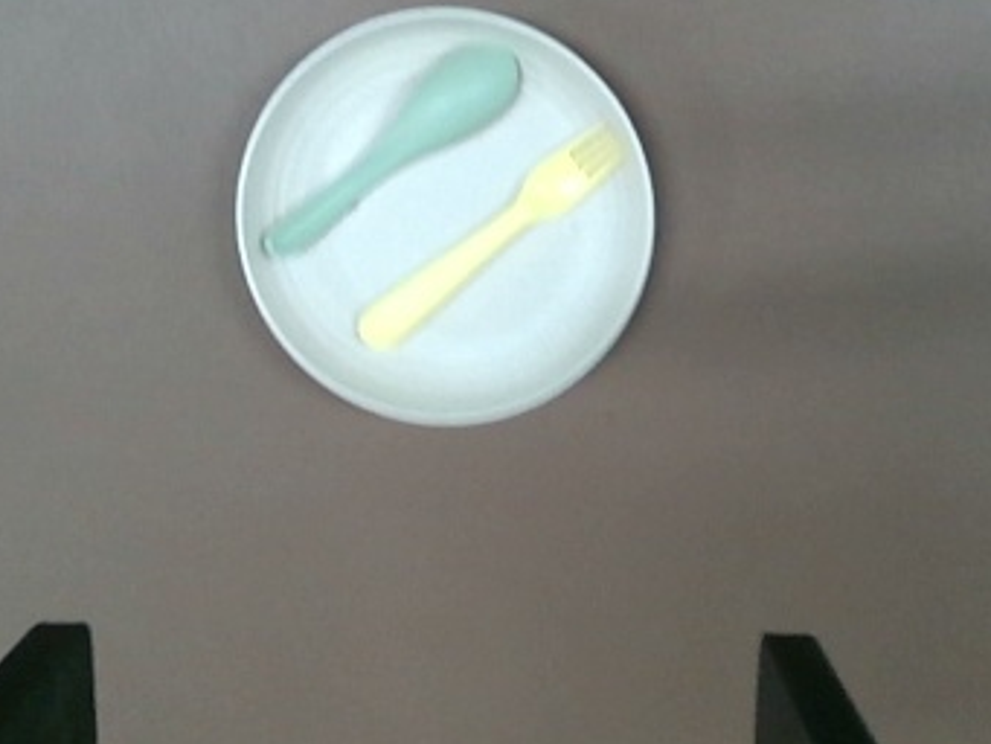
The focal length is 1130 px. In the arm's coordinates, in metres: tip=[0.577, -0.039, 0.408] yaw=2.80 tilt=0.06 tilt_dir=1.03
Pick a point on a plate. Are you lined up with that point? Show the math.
Plate: at (533, 324)
Spot straight below the gripper: (489, 280)
Offset right in the image ~ 0.021 m
Offset up in the image ~ -0.022 m
Image right, in the arm's axes = (cos(yaw), sin(yaw)) = (cos(2.80), sin(2.80)) = (-0.942, 0.335)
Image up, in the arm's axes = (-sin(yaw), cos(yaw)) = (-0.335, -0.942)
Move = offset right * image right + offset up * image up = 0.021 * (-0.942, 0.335) + (-0.022) * (-0.335, -0.942) = (-0.012, 0.028) m
Goal = tip + move = (0.577, -0.039) + (-0.012, 0.028) = (0.565, -0.011) m
Distance to move = sqrt((-0.012)**2 + 0.028**2) = 0.030 m
Lined up (within 0.02 m)? 0.030 >= 0.02, so no
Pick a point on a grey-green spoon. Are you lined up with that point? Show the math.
Grey-green spoon: at (463, 97)
Spot straight below the gripper: (489, 280)
Offset right in the image ~ -0.011 m
Offset up in the image ~ 0.090 m
Image right, in the arm's axes = (cos(yaw), sin(yaw)) = (cos(2.80), sin(2.80)) = (-0.942, 0.335)
Image up, in the arm's axes = (-sin(yaw), cos(yaw)) = (-0.335, -0.942)
Move = offset right * image right + offset up * image up = -0.011 * (-0.942, 0.335) + 0.090 * (-0.335, -0.942) = (-0.020, -0.088) m
Goal = tip + move = (0.577, -0.039) + (-0.020, -0.088) = (0.557, -0.127) m
Distance to move = sqrt((-0.020)**2 + (-0.088)**2) = 0.090 m
Lined up (within 0.02 m)? 0.090 >= 0.02, so no
